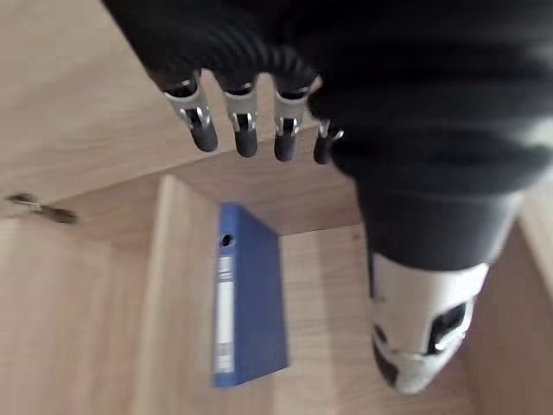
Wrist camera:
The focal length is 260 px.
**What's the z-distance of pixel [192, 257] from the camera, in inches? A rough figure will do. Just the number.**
14

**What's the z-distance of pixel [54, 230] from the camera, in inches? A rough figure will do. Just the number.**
19

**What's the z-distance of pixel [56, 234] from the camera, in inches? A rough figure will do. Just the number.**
19

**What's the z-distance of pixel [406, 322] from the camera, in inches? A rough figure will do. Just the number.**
3

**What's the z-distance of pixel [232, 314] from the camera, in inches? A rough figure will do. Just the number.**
15

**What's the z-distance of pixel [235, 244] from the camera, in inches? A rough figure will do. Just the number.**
16

